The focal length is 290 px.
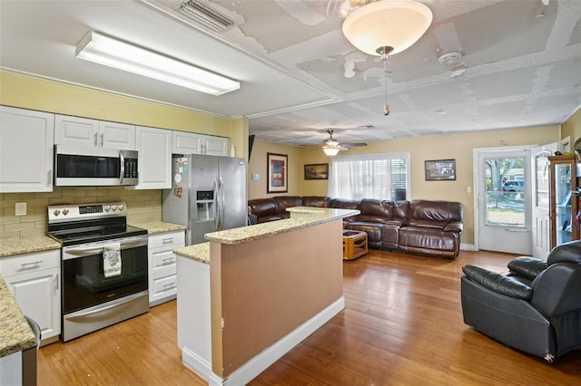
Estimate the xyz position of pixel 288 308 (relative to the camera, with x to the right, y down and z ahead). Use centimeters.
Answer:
(-2, 97, 239)

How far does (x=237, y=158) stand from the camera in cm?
396

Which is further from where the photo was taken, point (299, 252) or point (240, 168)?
point (240, 168)

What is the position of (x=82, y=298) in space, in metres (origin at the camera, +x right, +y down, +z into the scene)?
(-1.91, 0.97, 2.62)

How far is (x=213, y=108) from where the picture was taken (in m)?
3.73

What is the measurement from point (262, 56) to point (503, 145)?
17.8ft

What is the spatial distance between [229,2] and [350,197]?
20.2 ft

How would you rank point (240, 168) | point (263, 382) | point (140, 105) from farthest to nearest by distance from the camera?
point (240, 168) > point (140, 105) > point (263, 382)

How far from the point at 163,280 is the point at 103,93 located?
214 centimetres

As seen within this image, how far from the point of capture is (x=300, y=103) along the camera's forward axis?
3.55m

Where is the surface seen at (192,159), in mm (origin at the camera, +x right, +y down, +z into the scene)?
(-1173, -406, 3402)

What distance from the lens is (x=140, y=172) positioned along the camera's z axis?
3.29 meters

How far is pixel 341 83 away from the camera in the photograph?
2859mm

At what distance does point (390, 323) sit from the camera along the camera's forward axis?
2.83 metres

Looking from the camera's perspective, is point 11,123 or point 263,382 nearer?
point 263,382

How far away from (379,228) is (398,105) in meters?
2.84

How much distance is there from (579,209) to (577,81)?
61.2 inches

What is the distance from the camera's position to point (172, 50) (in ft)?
6.84

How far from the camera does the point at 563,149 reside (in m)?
4.57

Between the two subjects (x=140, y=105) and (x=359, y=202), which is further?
(x=359, y=202)

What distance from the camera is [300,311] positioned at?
2.53 metres

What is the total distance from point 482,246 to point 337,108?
4447mm

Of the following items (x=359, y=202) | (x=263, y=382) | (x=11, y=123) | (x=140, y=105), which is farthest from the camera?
(x=359, y=202)
